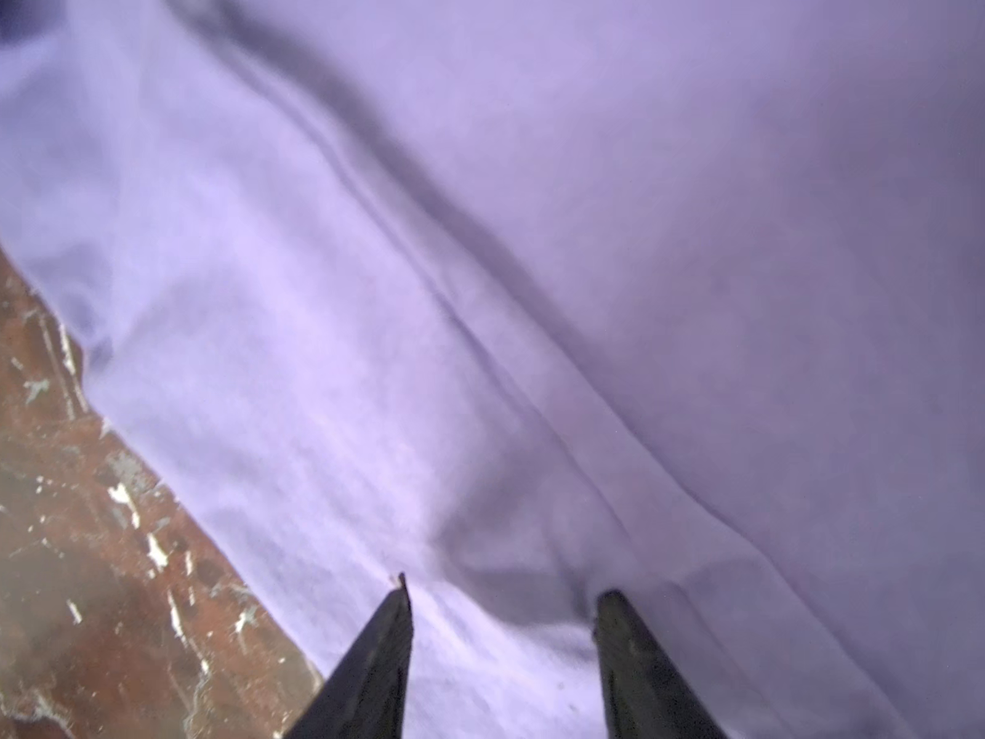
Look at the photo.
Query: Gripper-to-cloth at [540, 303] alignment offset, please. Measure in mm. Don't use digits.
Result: right by nine millimetres, up by sixty-two millimetres
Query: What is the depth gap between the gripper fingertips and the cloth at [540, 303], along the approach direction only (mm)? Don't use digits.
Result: seventeen millimetres
